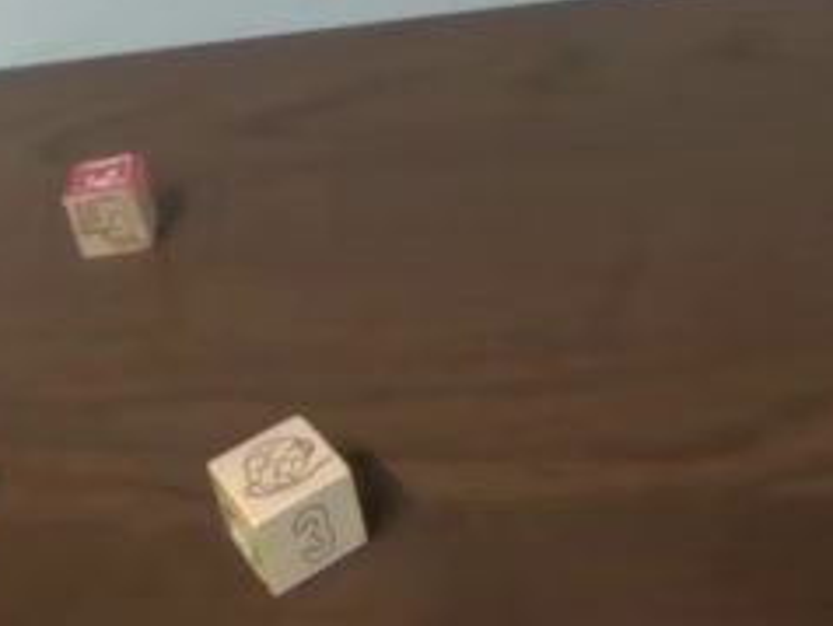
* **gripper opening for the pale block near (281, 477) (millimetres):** 35
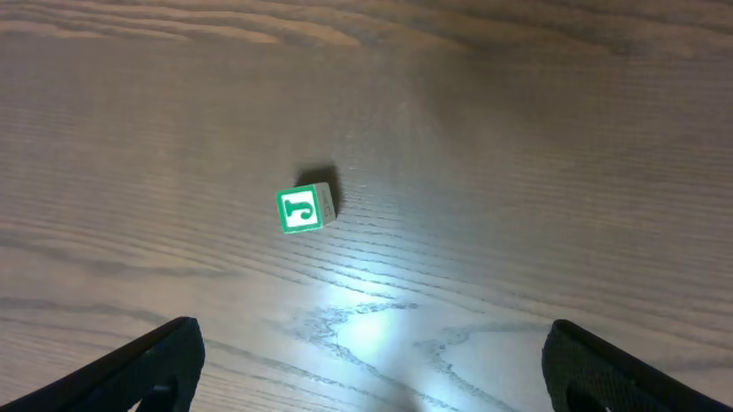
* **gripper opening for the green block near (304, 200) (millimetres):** 38
